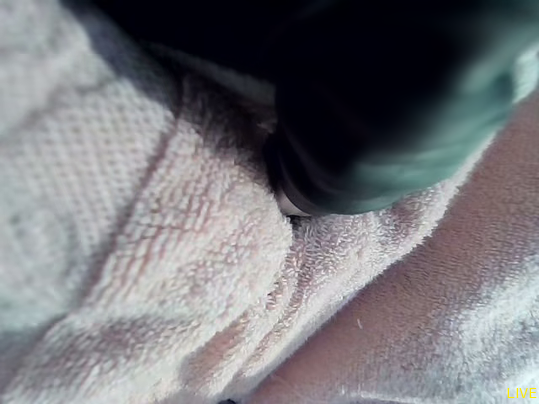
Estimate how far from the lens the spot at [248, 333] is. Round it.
Around 0.09 m.
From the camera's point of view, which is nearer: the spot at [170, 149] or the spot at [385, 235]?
The spot at [170, 149], I think.
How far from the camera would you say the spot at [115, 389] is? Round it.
Approximately 0.08 m.
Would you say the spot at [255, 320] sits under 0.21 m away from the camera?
Yes.
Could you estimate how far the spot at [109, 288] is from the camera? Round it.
0.07 m, roughly.
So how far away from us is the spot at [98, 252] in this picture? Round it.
I'd say 0.07 m.
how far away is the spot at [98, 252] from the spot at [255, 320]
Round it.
About 0.05 m apart.
